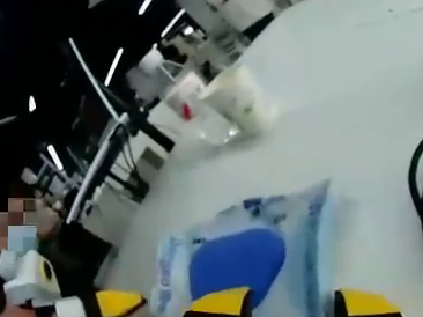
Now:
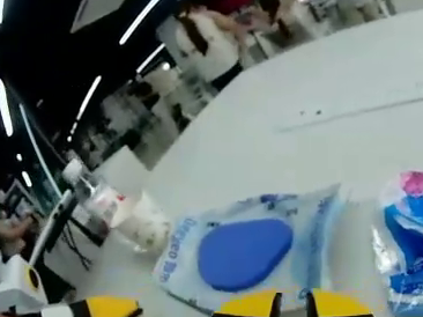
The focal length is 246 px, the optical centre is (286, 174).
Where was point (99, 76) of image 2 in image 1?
[122, 48]
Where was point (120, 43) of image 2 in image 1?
[139, 13]
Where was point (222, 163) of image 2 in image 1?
[302, 59]
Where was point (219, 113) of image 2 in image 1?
[275, 38]
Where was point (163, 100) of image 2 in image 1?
[191, 60]
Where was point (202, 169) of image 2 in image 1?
[279, 70]
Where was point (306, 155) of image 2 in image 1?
[393, 34]
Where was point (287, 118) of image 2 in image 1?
[359, 20]
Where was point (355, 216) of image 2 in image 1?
out of view
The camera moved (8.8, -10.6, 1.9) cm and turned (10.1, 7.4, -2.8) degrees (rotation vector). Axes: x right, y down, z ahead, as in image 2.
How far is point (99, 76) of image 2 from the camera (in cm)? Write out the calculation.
In image 1: (122, 48)
Lens distortion: too large to triangulate
Estimated depth ≈ 332.7 cm
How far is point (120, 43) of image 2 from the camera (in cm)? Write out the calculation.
In image 1: (139, 13)
Lens distortion: too large to triangulate
Estimated depth ≈ 326.2 cm
